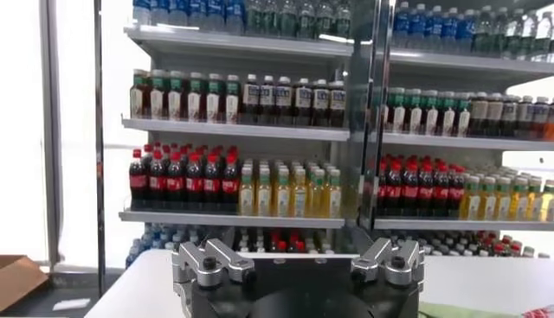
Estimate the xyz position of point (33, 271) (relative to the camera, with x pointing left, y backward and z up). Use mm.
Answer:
(1398, -1598, -625)

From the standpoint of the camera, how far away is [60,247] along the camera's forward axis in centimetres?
170.3

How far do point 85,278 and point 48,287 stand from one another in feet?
0.67

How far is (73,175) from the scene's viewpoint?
5.369 feet

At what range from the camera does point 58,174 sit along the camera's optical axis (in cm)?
160.8

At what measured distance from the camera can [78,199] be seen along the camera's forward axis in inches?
65.35

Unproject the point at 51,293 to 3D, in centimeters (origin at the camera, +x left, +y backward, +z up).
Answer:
(132.6, -163.6, -76.6)

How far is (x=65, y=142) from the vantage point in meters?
1.59

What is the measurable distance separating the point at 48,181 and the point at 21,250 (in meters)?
0.47

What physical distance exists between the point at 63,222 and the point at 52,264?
273 millimetres

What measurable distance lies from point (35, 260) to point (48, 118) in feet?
2.82

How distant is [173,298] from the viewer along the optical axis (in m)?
0.44

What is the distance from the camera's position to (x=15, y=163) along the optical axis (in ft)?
4.94

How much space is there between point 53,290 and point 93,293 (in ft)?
0.79

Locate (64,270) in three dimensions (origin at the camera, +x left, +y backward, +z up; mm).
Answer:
(1297, -1695, -659)

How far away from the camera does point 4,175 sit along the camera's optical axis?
1.51m

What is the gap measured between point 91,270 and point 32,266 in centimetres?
29.2

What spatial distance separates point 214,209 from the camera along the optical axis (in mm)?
1074
